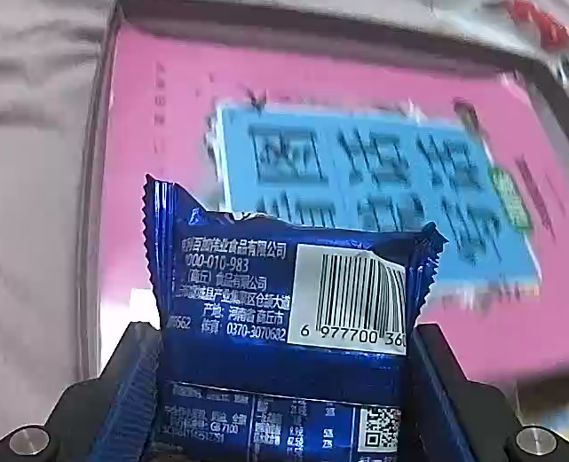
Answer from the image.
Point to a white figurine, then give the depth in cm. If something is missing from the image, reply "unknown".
unknown
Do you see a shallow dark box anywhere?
Yes
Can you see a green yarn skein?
No
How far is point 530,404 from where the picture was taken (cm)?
Around 22.7 centimeters.
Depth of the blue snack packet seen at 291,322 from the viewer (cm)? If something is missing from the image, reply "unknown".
That's 10.7 centimeters.
